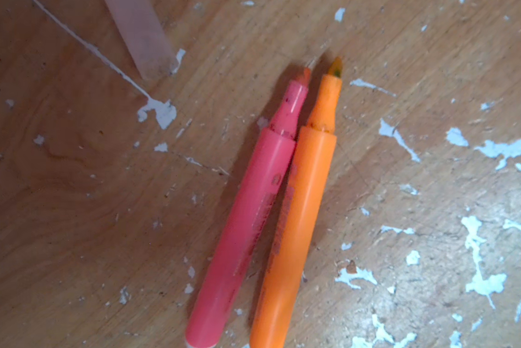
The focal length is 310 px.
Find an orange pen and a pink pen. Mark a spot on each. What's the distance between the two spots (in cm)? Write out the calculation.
Orange pen: at (315, 145), depth ≈ 11.9 cm
Pink pen: at (273, 154), depth ≈ 12.1 cm
Gap across the image ≈ 1.7 cm
Depth gap = 12.1 - 11.9 = 0.2 cm
Straight-line distance = √(gap across the image² + depth gap²) = √(1.7² + 0.2²) = 1.7 cm
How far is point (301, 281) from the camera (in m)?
0.143
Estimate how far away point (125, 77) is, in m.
0.131
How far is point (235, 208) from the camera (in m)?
0.129
